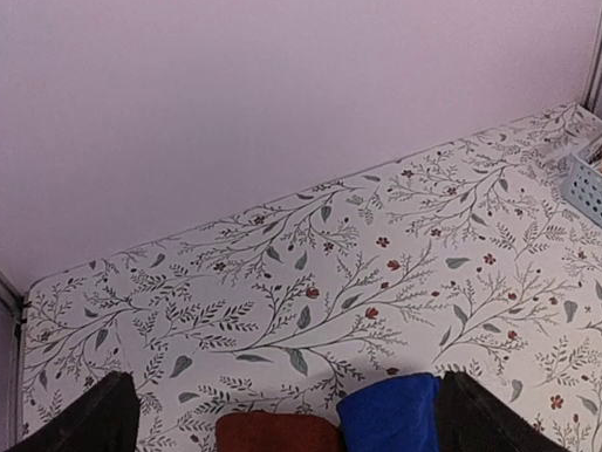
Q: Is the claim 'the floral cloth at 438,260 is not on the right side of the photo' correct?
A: no
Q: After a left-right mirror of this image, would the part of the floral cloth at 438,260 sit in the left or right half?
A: left
